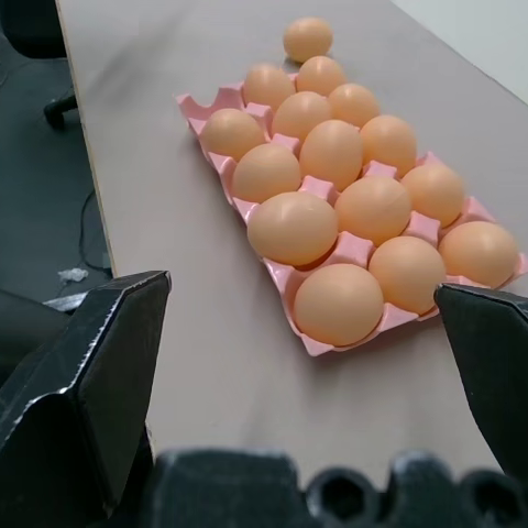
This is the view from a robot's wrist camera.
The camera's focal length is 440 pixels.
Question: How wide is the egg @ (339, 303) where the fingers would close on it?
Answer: The egg @ (339, 303) has a width of 4.3 cm.

